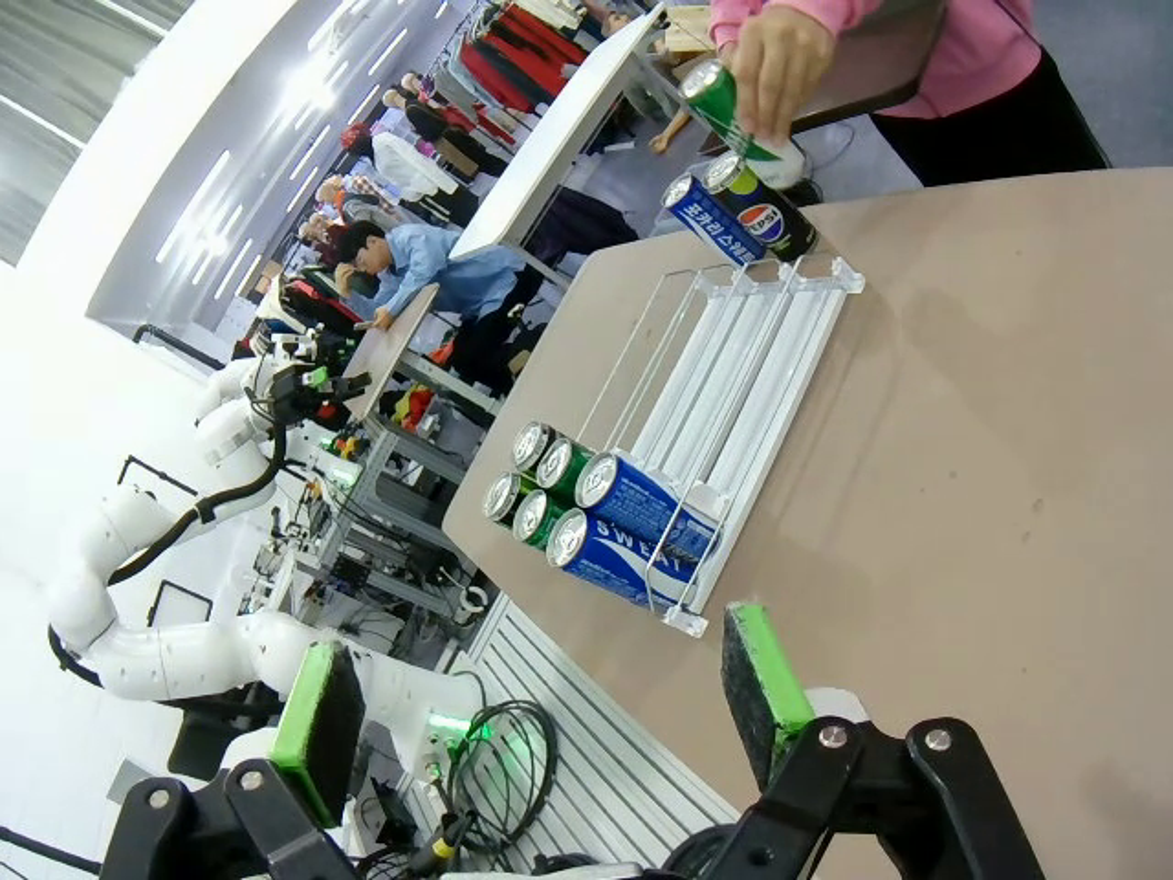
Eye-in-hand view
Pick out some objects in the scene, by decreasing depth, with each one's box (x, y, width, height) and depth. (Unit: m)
red garment: [460, 44, 75, 68]; 3.735 m
red garment: [482, 33, 84, 62]; 3.617 m
red garment: [499, 6, 87, 58]; 3.421 m
white table: [343, 284, 157, 136]; 2.661 m
white table: [449, 6, 214, 284]; 2.191 m
white wire can rack: [577, 255, 288, 383]; 0.725 m
blue beverage can: [662, 172, 104, 92]; 0.713 m
blue beverage can: [576, 453, 141, 108]; 0.530 m
blue beverage can: [546, 508, 149, 102]; 0.529 m

